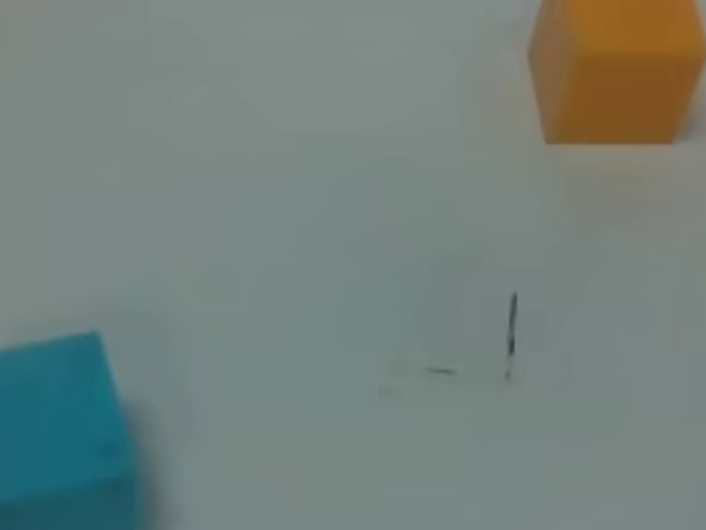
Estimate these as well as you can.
The distance from the camera to the blue cube at pixel x=38, y=452 is 36 centimeters.
In terms of distance to the camera, between the surface at x=282, y=423 and the surface at x=489, y=74 the larger belongs to the surface at x=489, y=74.
In camera coordinates, the orange cube at pixel x=618, y=51 has a depth of 46 centimeters.
The 3D distance between the blue cube at pixel x=38, y=452 and the orange cube at pixel x=618, y=51 comes to 20 centimeters.
The estimated depth of the surface at x=213, y=484 from the camera is 40 centimeters.
The camera's distance to the surface at x=702, y=203 comes out to 48 centimeters.
Measured from the camera, the surface at x=284, y=150 is 48 centimeters away.
Judging by eye, the surface at x=539, y=423 is 42 centimeters from the camera.
